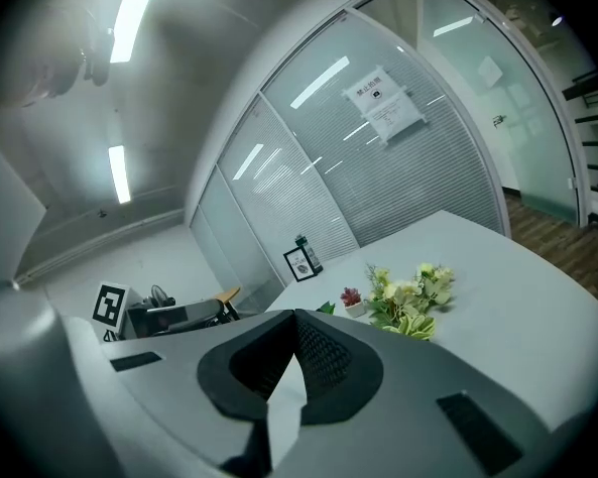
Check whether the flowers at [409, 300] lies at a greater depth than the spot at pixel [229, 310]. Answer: nope
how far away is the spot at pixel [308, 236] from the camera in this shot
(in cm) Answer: 142.4 centimeters
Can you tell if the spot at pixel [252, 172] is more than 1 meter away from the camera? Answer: yep
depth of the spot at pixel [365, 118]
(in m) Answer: 0.809 meters
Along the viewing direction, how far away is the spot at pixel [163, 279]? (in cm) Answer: 263.9 centimeters
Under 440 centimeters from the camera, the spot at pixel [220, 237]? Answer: yep
